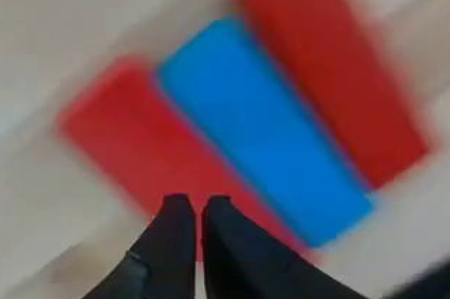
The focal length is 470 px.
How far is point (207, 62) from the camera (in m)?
0.118
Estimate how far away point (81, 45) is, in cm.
12.9
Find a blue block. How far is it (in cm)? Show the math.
Pixel: (225, 84)
Opposite edges: (233, 163), (306, 105)
Span in pixels = sqrt((306 - 233)^2 + (163 - 105)^2) = 93 px
Actual span ≈ 2.5 cm
Distance = focal length * actual span / span in pixels = 470 * 2.5 / 93 = 12.6 cm
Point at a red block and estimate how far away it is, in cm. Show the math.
Pixel: (298, 12)
Opposite edges: (293, 83), (372, 41)
Span in pixels = sqrt((372 - 293)^2 + (83 - 41)^2) = 89 px
Actual span ≈ 2.3 cm
Distance = focal length * actual span / span in pixels = 470 * 2.3 / 89 = 12.1 cm
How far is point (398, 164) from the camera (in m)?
0.137
